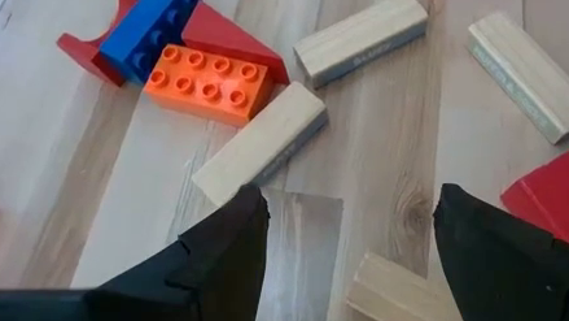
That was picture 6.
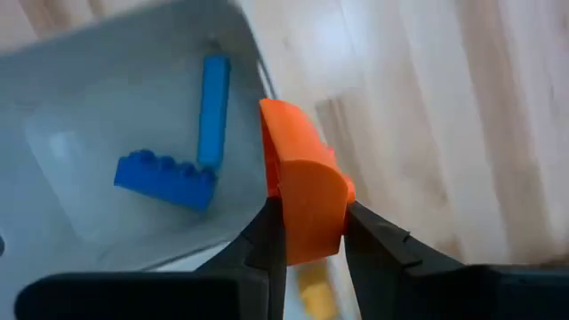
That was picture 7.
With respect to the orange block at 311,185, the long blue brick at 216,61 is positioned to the left in the frame.
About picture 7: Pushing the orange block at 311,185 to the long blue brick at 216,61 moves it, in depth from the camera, farther
